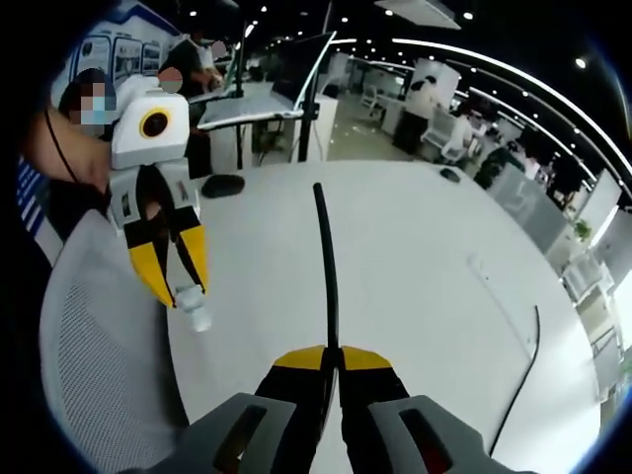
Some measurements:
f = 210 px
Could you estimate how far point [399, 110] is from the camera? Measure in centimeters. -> 311.3
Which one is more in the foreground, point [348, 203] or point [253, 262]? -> point [253, 262]
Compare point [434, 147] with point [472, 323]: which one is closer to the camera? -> point [472, 323]
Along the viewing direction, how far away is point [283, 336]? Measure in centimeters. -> 24.4
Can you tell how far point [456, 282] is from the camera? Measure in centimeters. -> 35.3
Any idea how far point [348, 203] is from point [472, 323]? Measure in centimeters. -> 36.0
